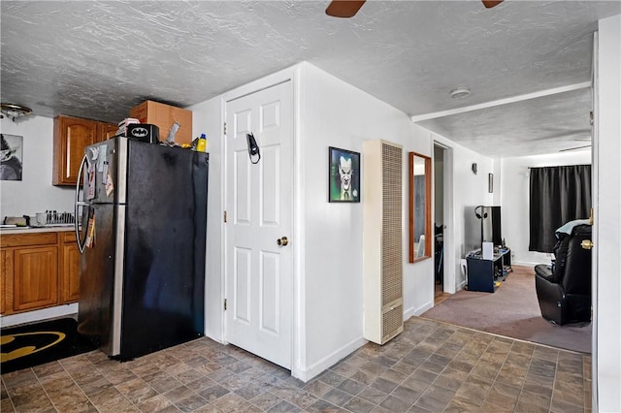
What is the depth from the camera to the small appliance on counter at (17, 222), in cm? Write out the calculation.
Edge pixels: (0, 225), (30, 224)
True size across the view: about 32.4 cm
Size in pixels = sqrt((30 - 0)^2 + (225 - 224)^2) = 30 px
Focal length: about 330 px
Depth = focal length * true size / size in pixels = 330 * 32.4 / 30 = 356.4 cm
